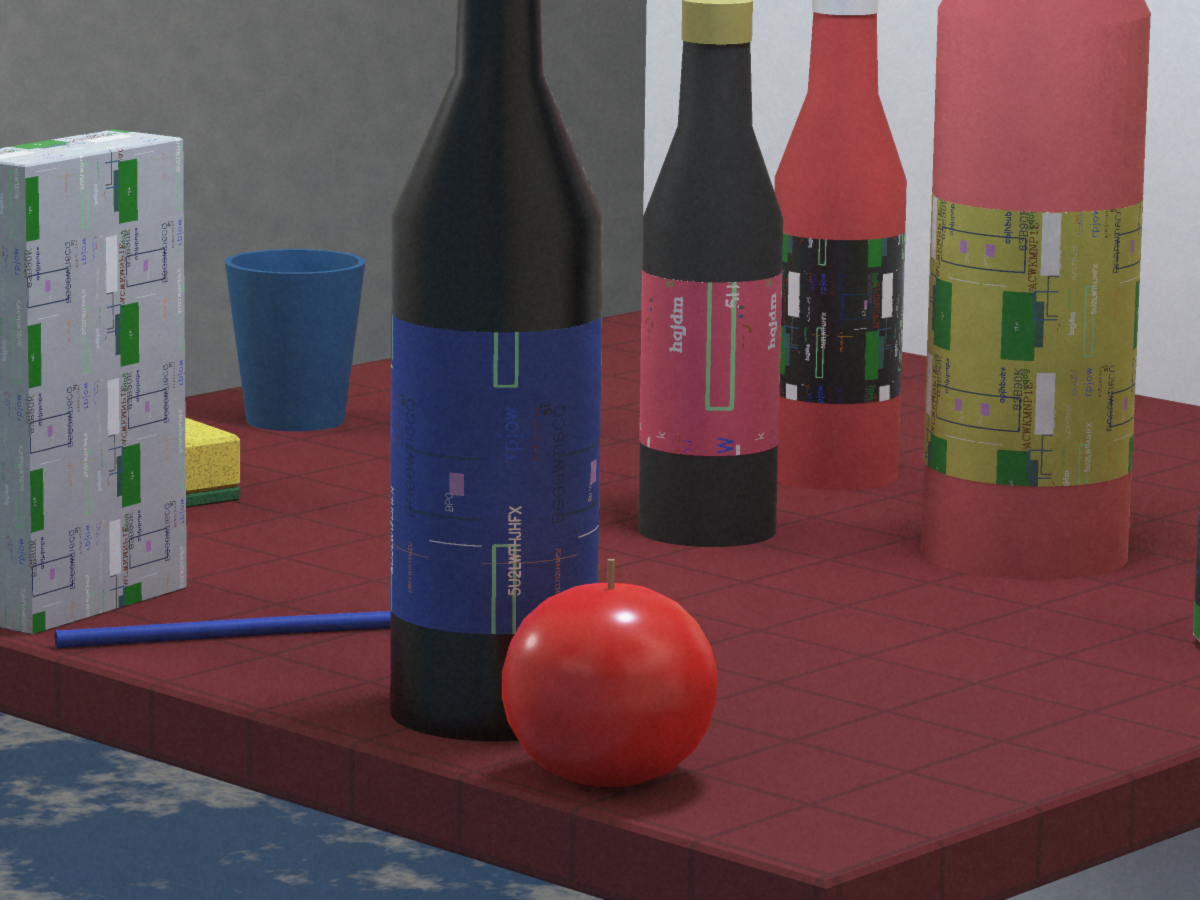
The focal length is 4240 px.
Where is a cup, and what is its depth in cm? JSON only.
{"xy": [295, 334], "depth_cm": 201.1}
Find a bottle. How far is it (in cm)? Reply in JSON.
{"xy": [711, 304], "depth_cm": 179.2}
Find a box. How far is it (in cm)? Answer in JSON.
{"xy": [91, 377], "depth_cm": 166.7}
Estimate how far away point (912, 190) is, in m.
2.218
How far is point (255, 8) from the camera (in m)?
5.219
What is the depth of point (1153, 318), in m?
2.125
